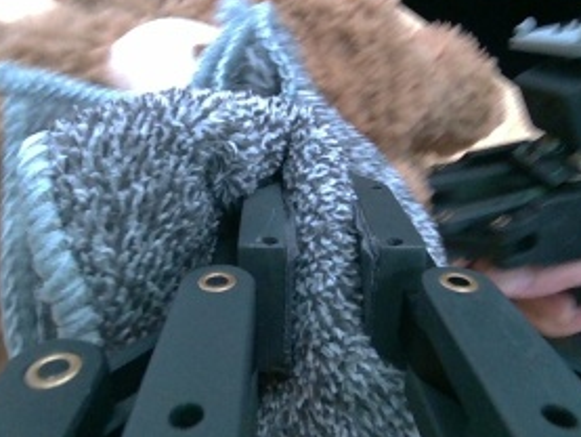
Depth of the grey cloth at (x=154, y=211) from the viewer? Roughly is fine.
0.09 m
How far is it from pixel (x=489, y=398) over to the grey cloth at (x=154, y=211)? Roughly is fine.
0.07 m
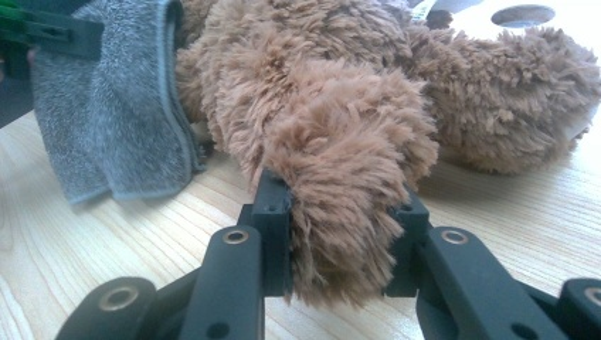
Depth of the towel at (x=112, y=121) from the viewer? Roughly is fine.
0.22 m
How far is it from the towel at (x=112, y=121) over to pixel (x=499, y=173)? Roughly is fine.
0.25 m
